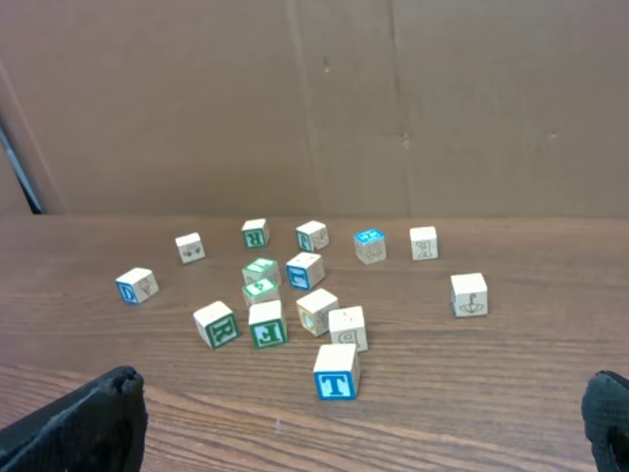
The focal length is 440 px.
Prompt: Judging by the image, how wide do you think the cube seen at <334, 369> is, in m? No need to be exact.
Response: 0.03 meters or so.

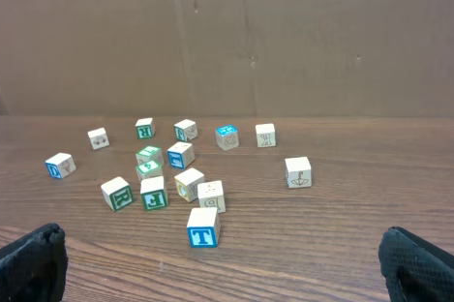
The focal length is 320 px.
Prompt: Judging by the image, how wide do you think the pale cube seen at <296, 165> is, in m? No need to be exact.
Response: 0.03 meters or so.

